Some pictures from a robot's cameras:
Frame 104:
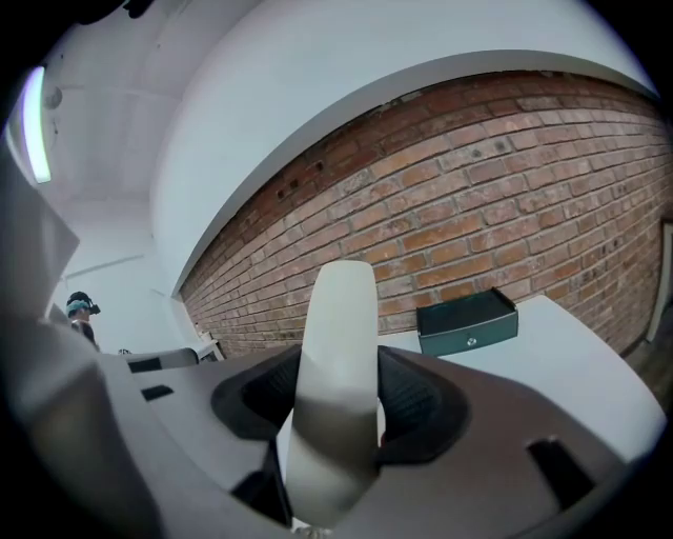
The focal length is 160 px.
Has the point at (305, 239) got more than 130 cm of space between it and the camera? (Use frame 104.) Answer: no
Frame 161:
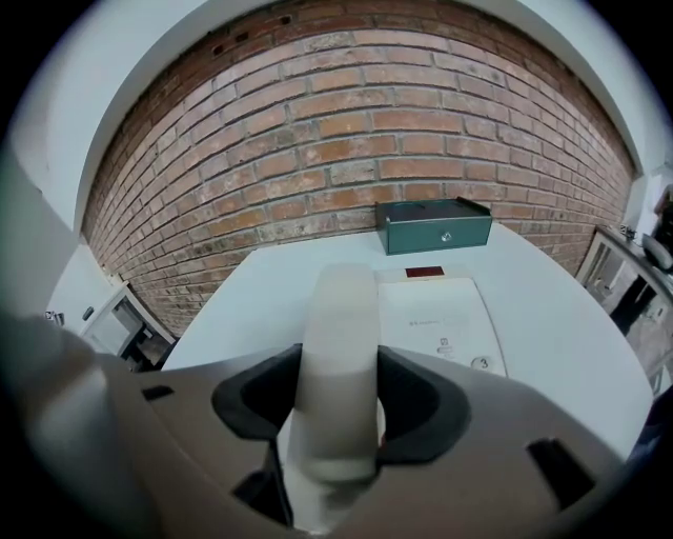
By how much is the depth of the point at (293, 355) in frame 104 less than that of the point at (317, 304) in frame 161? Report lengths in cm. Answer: 3.2
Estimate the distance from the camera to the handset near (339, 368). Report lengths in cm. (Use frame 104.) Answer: 8.2
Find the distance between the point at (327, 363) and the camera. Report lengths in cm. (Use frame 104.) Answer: 8.4
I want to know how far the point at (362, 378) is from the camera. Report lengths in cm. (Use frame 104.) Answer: 8.2
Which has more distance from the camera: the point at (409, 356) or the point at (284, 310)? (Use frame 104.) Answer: point at (284, 310)
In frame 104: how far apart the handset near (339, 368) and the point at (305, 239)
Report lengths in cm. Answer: 53.9
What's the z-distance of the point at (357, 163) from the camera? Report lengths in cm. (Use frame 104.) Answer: 43.7
